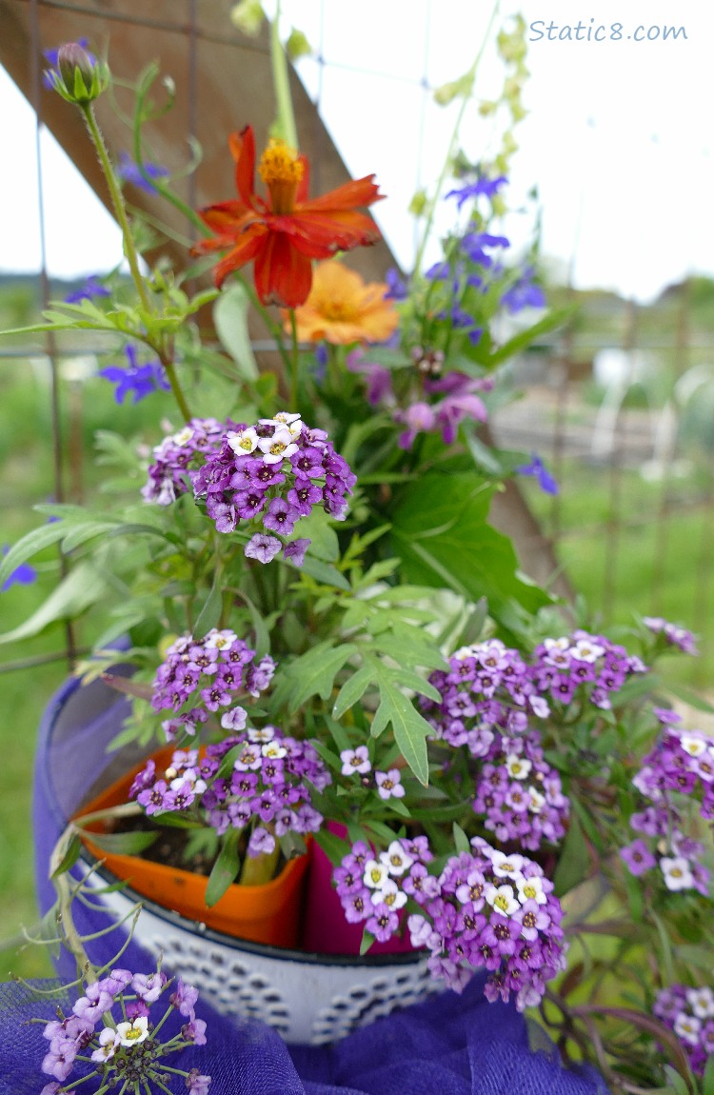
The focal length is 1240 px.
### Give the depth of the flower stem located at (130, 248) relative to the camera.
43.8 cm.

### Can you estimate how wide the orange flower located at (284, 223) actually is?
6.1 cm.

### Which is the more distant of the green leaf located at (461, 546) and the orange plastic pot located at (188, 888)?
The green leaf.

